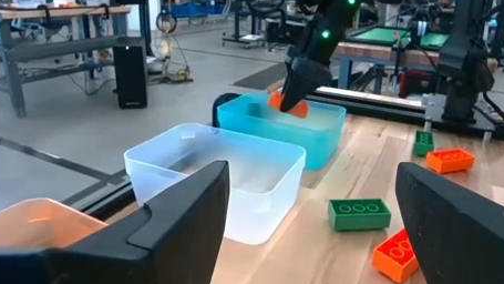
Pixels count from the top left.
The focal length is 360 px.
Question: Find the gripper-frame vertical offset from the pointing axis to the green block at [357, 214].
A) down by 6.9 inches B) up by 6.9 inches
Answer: A

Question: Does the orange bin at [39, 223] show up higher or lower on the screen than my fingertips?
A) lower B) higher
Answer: A

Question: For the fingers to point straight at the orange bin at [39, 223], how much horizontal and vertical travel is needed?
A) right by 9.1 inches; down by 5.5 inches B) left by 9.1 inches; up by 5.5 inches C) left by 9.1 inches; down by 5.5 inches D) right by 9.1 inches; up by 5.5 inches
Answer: C

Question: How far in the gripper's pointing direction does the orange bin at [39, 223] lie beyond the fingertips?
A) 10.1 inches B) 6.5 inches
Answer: B

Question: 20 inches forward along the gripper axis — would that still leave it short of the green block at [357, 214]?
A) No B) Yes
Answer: A

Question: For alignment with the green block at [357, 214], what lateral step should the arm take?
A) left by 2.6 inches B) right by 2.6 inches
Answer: B

